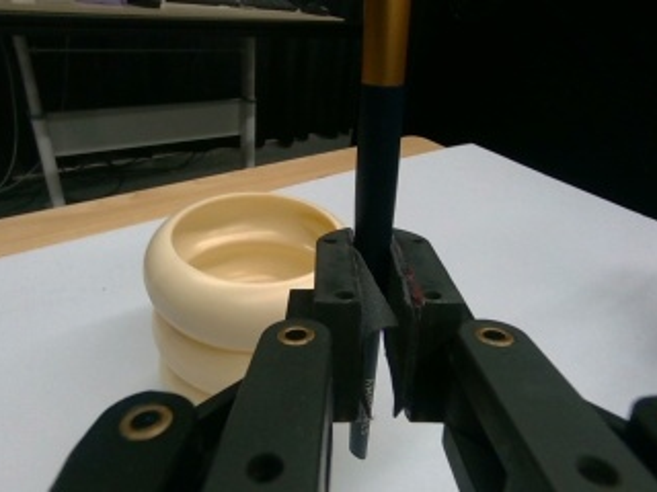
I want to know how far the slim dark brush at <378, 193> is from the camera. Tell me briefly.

The depth is 10 cm.

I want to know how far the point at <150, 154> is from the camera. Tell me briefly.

The depth is 212 cm.

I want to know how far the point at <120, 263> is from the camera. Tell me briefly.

The depth is 34 cm.

